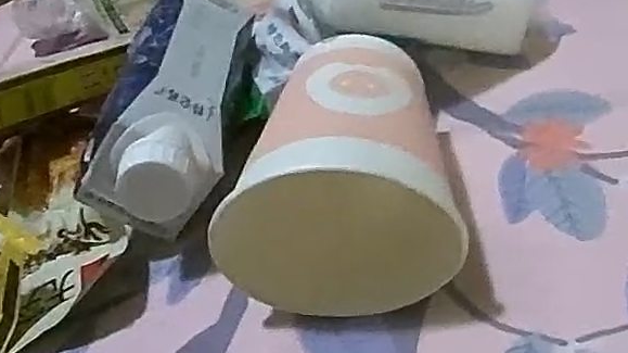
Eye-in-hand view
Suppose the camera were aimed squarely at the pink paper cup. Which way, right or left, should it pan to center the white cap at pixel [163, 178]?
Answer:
left
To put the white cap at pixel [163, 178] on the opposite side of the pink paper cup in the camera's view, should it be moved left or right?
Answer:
right
